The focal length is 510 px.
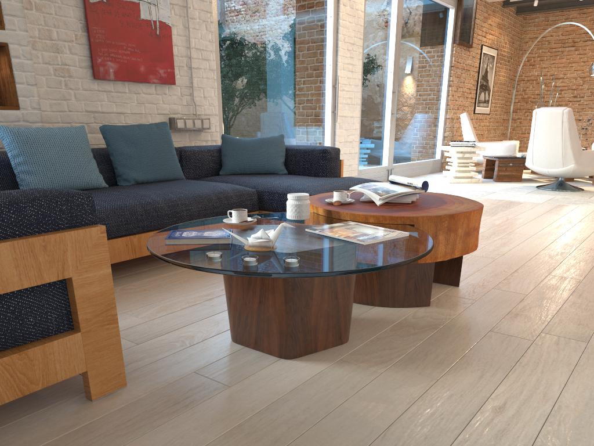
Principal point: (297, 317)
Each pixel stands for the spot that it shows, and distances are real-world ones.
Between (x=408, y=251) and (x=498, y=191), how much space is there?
5470mm

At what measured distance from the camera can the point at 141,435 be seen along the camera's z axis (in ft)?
4.64

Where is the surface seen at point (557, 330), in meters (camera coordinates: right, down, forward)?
(1.10, 0.05, 2.14)

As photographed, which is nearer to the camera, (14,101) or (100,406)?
(100,406)

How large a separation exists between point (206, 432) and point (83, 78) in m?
3.25

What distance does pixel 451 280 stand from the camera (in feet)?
8.89

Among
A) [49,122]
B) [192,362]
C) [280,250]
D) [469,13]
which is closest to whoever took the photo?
[280,250]

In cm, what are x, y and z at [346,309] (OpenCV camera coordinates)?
(19, -3, 193)

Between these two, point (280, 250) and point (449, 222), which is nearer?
point (280, 250)

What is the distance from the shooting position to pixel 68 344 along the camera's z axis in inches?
58.0

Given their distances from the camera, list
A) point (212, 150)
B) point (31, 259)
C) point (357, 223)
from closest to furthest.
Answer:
1. point (31, 259)
2. point (357, 223)
3. point (212, 150)

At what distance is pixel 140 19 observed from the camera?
383cm

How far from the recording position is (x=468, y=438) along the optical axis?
1399 mm

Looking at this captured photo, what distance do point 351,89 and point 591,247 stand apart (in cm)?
386

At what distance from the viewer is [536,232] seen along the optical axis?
13.3 ft

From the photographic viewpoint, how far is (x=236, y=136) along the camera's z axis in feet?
16.6

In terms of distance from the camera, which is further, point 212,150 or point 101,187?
point 212,150

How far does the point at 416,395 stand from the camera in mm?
1624

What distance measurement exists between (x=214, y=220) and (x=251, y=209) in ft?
4.25

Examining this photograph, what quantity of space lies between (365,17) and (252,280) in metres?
5.77

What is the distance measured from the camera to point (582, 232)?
13.3 feet

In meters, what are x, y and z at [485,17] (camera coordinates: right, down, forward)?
(3.40, -5.42, 9.15)

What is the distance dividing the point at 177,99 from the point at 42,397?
341 cm
